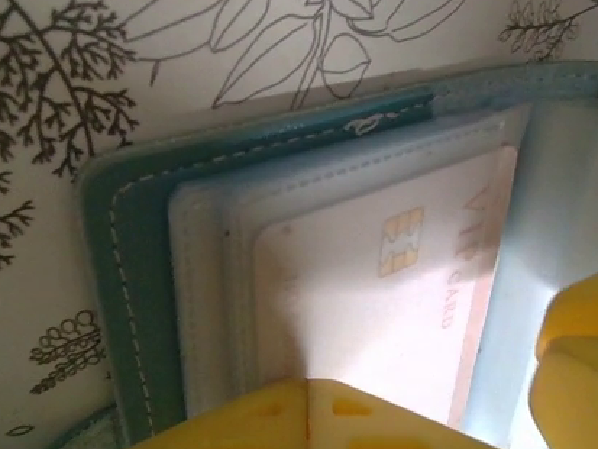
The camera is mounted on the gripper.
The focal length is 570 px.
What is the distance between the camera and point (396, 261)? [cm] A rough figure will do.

9 cm.

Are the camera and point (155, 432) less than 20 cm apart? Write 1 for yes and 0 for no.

1

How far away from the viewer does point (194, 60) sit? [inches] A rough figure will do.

3 in.

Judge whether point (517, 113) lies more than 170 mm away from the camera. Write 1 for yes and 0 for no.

0

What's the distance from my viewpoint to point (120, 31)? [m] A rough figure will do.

0.06 m.

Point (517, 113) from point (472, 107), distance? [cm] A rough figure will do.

1 cm.

